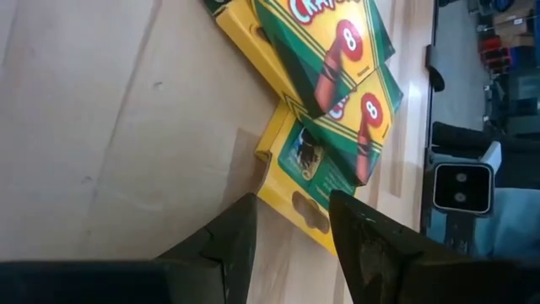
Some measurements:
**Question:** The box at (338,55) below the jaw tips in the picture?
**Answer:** no

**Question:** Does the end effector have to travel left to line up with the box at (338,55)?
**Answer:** no

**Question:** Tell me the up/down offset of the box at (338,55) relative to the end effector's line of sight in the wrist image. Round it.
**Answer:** 2 inches up

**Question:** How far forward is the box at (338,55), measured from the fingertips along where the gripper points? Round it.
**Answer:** 1 inch

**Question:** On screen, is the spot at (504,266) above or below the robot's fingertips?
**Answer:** below

